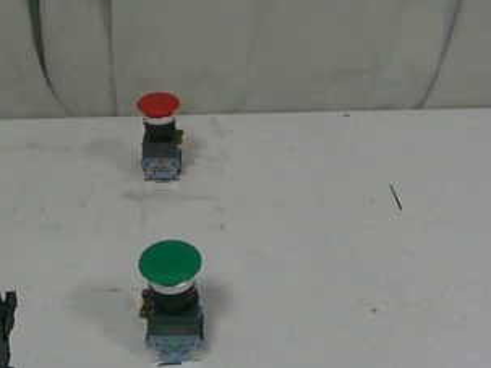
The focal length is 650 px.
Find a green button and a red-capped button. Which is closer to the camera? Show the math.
Green button: pixel (170, 263), depth ≈ 38.2 cm
Red-capped button: pixel (156, 106), depth ≈ 56.6 cm
Comparison: 38.2 < 56.6
Closer to the camera: green button
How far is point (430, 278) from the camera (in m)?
0.480
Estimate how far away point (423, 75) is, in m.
0.670
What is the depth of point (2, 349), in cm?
9.8
